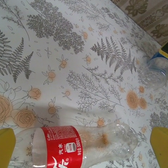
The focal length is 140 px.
1. What's the fingertip-to-target distance if the target is the blue-labelled bottle at x=157, y=70? Use a full sentence.
The distance separating the blue-labelled bottle at x=157, y=70 from the fingertips is 14.4 inches.
